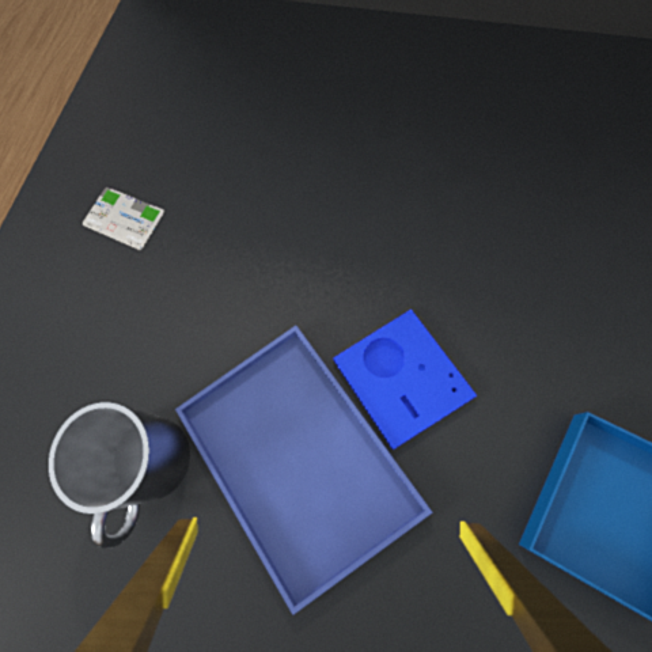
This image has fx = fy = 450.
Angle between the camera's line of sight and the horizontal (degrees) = 73
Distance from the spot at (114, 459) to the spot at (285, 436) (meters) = 0.168
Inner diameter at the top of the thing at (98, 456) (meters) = 0.073
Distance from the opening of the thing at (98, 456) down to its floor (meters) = 0.090
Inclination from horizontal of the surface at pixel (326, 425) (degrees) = 0
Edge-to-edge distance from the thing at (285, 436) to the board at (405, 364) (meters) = 0.005
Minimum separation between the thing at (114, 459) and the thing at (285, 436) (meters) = 0.008
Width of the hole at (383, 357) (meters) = 0.039
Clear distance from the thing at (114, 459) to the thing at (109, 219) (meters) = 0.187
